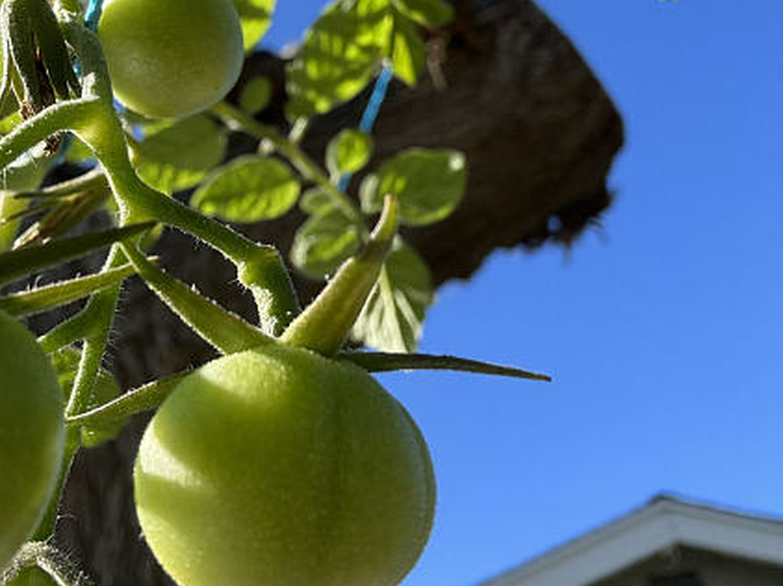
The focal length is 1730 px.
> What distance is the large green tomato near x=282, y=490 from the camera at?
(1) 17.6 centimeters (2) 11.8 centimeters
(1)
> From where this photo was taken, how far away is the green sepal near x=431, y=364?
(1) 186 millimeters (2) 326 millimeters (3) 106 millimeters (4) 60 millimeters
(1)
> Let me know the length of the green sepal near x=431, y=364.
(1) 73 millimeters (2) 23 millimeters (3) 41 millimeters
(2)
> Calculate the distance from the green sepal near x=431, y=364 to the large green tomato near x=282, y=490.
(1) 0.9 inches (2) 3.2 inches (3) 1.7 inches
(1)
